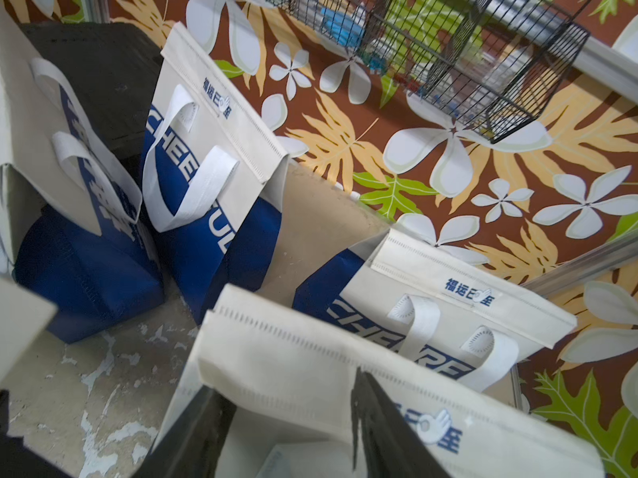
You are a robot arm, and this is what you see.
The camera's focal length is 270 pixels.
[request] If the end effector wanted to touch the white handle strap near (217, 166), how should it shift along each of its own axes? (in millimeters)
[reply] 64 mm to the left, then 35 mm up, then 173 mm forward
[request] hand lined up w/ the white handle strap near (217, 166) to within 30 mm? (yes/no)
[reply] no
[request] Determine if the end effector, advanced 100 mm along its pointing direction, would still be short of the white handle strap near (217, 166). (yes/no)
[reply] yes
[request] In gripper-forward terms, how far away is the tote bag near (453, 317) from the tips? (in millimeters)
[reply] about 128 mm
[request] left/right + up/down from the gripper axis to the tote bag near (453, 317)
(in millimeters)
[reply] 149 mm to the right, then 82 mm down
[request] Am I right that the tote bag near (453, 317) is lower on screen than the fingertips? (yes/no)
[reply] no
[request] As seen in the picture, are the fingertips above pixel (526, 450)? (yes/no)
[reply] yes
